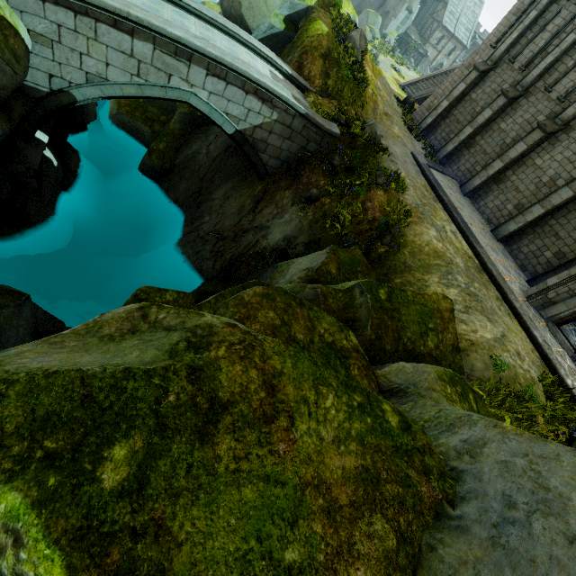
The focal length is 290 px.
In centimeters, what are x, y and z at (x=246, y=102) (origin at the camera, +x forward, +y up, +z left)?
(1059, 684, 154)

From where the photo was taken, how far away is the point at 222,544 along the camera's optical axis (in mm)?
2143

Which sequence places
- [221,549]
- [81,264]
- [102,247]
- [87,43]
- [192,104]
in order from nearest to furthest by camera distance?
[221,549] < [87,43] < [192,104] < [81,264] < [102,247]

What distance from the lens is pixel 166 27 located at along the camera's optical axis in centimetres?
834

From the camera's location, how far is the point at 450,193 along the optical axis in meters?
15.5

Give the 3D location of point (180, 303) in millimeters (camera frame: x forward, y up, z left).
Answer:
(8383, -458, 3130)

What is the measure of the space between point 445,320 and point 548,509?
5674 mm

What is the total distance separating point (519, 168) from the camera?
50.0ft

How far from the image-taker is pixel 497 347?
8.57 metres

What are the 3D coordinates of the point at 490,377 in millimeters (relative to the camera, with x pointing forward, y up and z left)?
(7777, -2418, -5456)

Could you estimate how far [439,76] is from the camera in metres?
31.1

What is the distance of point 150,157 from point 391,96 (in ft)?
55.2

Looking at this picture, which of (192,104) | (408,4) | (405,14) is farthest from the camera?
(405,14)

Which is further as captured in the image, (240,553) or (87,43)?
(87,43)

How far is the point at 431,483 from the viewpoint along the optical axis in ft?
9.93

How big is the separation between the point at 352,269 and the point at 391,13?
194 feet

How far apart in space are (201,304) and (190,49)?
8.23 m

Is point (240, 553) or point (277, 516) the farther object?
point (277, 516)

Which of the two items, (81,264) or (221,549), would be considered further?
(81,264)

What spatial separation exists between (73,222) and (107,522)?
53.8 feet

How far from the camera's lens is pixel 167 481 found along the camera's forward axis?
2160 millimetres

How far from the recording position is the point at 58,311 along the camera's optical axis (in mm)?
12734

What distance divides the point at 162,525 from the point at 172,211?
54.2 ft
